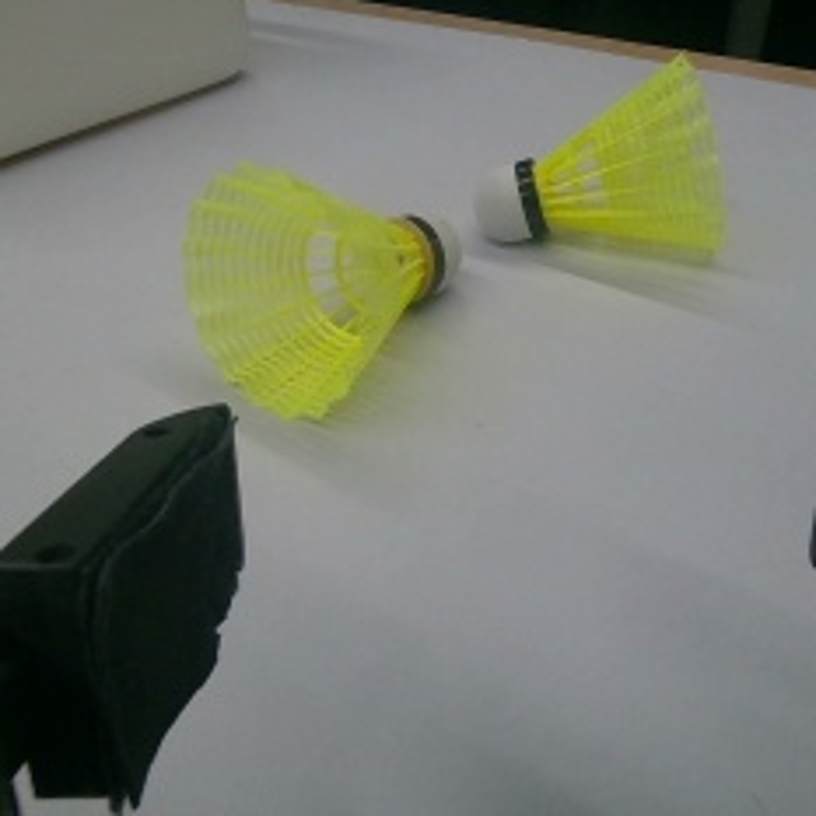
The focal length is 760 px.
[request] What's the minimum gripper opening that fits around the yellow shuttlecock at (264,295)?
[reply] ~6.0 cm
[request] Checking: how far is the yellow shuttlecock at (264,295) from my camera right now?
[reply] ~21.9 cm
